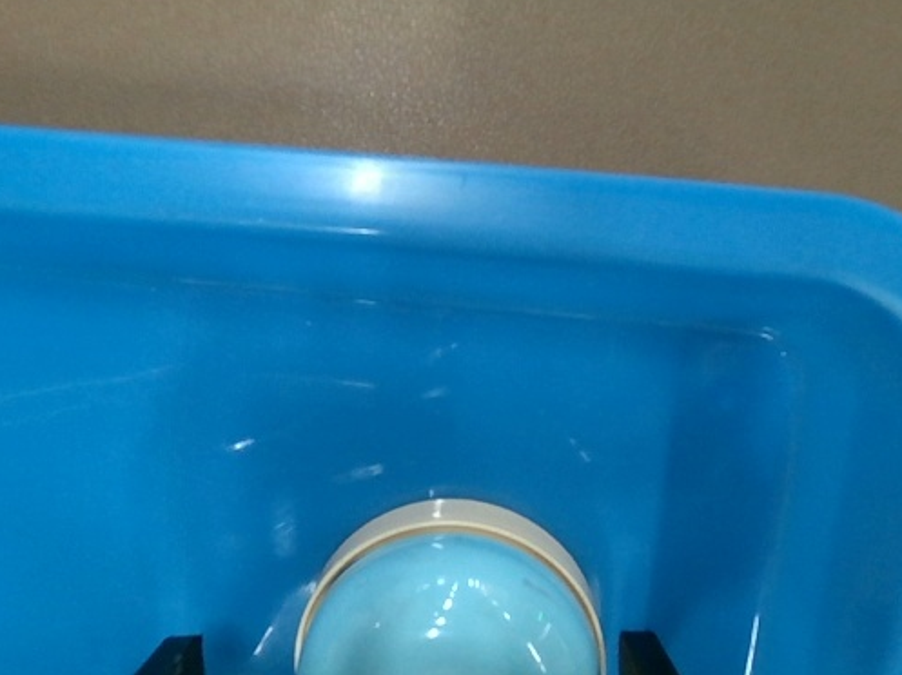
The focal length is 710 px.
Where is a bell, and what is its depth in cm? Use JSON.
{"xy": [447, 657], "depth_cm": 12.1}
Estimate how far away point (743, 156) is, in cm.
14.3
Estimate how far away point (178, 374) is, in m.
0.149
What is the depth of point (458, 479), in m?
0.151
